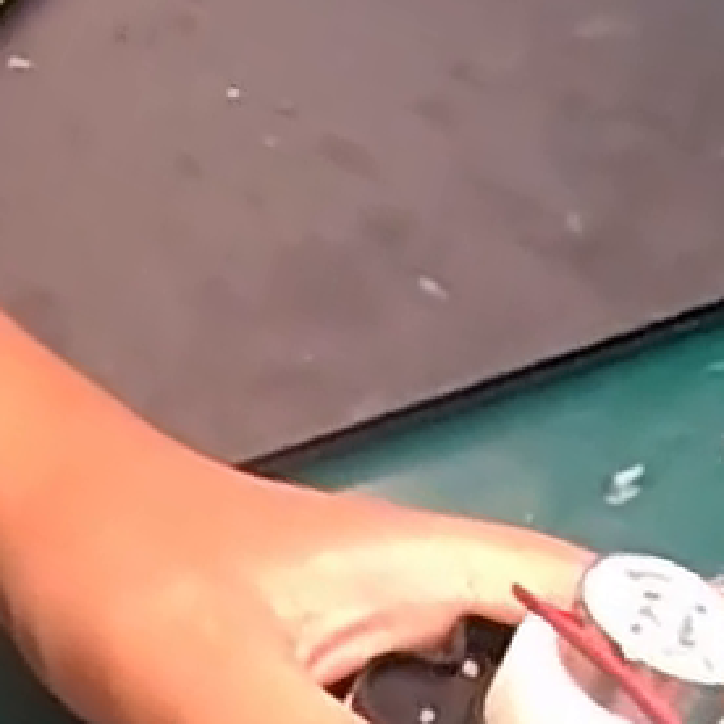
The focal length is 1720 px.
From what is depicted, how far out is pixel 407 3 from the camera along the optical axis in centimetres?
46.9

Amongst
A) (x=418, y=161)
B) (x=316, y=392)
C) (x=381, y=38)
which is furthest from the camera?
(x=381, y=38)

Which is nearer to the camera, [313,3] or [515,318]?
[515,318]

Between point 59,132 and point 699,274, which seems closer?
point 699,274

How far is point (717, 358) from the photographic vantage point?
37.0 cm

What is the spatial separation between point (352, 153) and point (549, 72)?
5.7 centimetres

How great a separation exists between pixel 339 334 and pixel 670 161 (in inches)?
3.74

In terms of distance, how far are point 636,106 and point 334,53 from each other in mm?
83

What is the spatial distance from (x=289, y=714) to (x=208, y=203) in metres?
0.209

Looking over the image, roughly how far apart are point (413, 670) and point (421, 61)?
24.3cm

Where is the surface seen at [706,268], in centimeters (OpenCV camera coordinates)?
(7.5, -2.0, 37.6)

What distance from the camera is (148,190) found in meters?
0.410

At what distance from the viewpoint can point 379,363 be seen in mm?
364

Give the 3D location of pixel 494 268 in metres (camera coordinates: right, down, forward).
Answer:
(0.030, -0.021, 0.384)

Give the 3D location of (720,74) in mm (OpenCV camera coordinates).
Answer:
(88, -71, 424)

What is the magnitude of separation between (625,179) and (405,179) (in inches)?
2.05

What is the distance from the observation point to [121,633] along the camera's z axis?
0.761ft

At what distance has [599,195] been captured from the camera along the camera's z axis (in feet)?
1.311

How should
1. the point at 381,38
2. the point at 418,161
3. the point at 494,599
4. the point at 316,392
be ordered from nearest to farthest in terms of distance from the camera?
the point at 494,599, the point at 316,392, the point at 418,161, the point at 381,38

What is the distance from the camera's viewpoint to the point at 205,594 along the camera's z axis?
0.765ft

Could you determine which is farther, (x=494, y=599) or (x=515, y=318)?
(x=515, y=318)

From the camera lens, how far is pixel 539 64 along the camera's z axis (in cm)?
43.8

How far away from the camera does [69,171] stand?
1.376 feet
